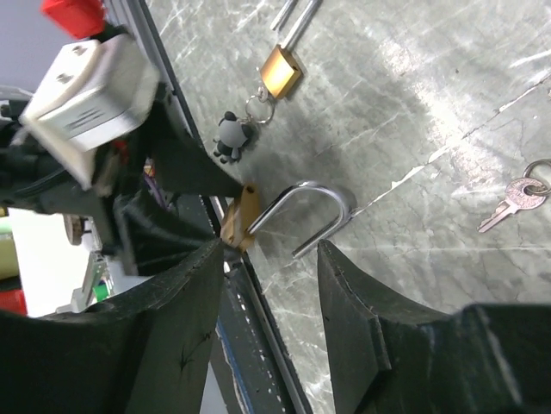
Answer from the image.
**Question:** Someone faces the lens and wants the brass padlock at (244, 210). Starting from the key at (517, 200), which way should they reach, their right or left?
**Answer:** right

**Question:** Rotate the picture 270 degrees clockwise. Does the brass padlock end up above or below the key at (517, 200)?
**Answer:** below

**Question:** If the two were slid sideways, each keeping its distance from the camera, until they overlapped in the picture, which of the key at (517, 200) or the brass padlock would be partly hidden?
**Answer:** the brass padlock

